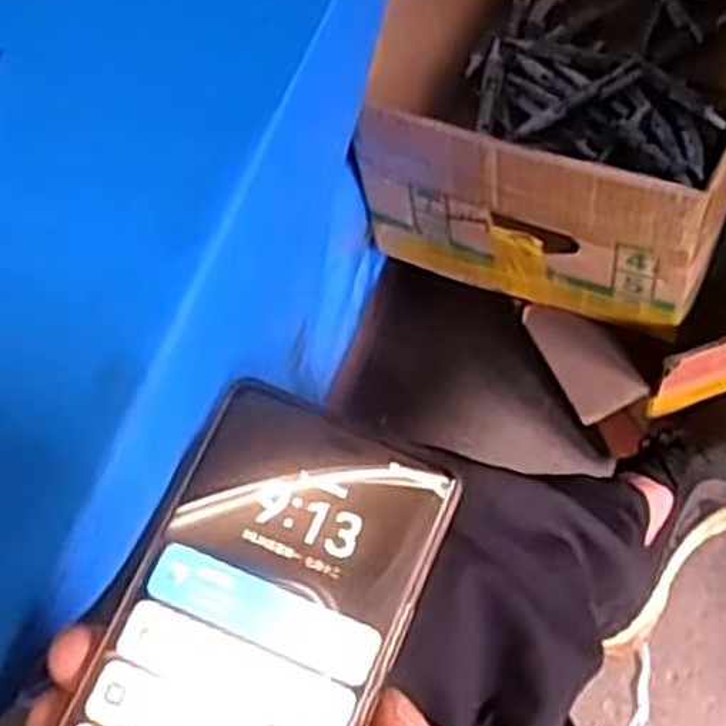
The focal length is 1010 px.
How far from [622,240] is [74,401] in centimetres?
44.8

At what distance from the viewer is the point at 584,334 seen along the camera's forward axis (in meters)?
0.876

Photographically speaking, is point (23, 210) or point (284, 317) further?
point (284, 317)

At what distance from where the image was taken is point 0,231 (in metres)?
0.460

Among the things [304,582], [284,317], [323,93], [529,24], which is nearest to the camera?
[304,582]

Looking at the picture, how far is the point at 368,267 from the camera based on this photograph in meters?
0.933

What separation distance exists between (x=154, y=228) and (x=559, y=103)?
23.08 inches

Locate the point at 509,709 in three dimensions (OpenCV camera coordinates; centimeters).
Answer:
(6.4, 14.9, 44.1)

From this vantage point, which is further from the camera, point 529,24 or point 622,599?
point 529,24

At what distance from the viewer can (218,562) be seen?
29.7 cm

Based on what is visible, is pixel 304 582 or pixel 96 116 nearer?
pixel 304 582

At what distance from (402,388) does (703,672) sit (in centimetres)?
40.6

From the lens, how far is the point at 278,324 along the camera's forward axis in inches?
25.64

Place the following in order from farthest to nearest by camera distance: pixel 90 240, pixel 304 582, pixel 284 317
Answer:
pixel 284 317
pixel 90 240
pixel 304 582

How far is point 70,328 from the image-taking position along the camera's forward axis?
17.27 inches

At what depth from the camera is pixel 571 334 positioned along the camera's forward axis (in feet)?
2.883

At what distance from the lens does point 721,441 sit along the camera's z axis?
2.678 ft

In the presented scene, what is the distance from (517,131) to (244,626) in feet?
2.393

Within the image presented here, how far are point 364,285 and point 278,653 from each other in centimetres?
67.2

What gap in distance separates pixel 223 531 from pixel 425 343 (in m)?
0.792

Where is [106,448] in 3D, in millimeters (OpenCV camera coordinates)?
(-103, 34, 423)

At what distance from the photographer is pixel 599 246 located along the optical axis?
2.487 feet

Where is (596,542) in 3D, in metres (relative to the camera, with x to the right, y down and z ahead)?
(0.139, 0.107, 0.599)
